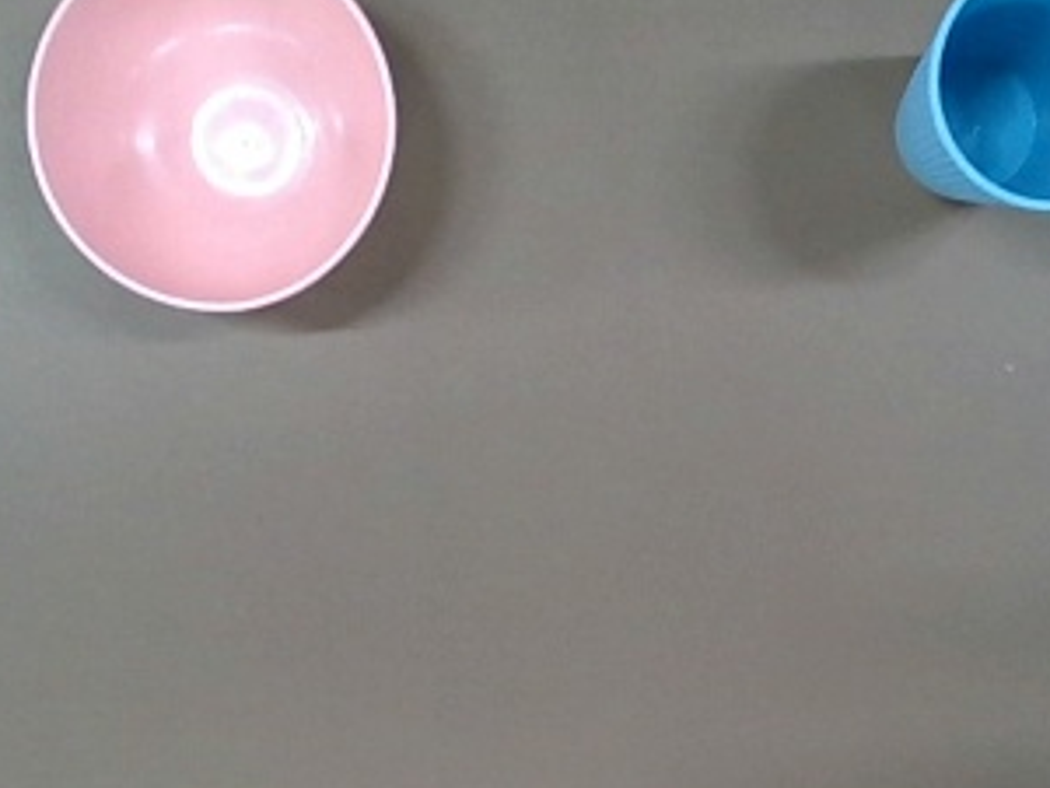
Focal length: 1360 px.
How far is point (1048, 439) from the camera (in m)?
0.55
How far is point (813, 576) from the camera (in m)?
0.56
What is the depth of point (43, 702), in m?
0.58
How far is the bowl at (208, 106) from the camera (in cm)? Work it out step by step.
Real size ≈ 13.4 cm
Edges: (29, 119), (393, 119)
Size in pixels = 393 - 29 = 364 px
Depth = focal length · real size / size in pixels = 1360 · 13.4 / 364 = 50.1 cm
